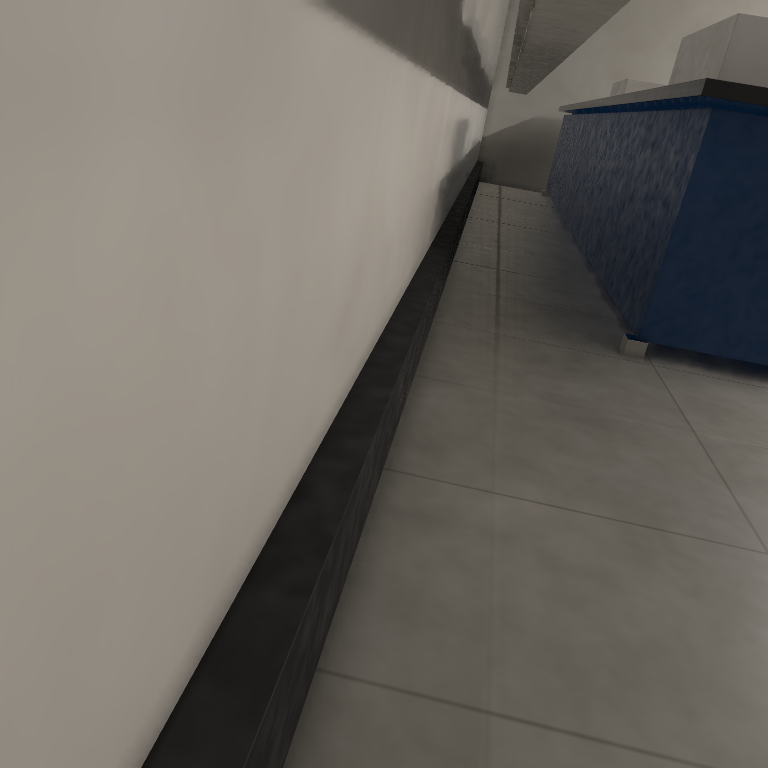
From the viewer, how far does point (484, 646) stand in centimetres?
79.4

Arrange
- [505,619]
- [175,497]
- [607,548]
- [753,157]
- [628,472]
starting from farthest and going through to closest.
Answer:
[753,157]
[628,472]
[607,548]
[505,619]
[175,497]

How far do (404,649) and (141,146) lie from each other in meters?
0.659

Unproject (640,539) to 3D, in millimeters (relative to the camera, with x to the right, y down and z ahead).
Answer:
(407, 247, 1060)

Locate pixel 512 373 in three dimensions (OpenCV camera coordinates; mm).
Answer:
(320, -26, 1662)

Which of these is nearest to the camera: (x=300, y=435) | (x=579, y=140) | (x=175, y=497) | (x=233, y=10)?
(x=233, y=10)

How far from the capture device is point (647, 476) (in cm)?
126.4

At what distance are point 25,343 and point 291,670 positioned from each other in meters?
0.404

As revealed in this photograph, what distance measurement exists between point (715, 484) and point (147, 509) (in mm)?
1214

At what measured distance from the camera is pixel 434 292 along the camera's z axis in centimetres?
166.9

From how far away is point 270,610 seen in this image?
0.544m

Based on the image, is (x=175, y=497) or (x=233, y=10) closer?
(x=233, y=10)

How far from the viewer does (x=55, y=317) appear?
0.225 metres

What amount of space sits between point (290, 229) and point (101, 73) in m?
0.265

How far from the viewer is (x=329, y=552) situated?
2.050 feet

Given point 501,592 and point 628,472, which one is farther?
point 628,472

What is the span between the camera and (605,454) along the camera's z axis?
4.341 feet

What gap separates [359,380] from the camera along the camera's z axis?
1.008 m

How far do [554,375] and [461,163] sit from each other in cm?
165.9

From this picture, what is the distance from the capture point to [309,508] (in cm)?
68.3

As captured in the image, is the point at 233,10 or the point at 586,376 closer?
the point at 233,10

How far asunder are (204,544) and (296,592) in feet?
0.504

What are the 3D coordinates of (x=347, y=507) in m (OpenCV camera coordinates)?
(-0.038, 0.129, 0.697)
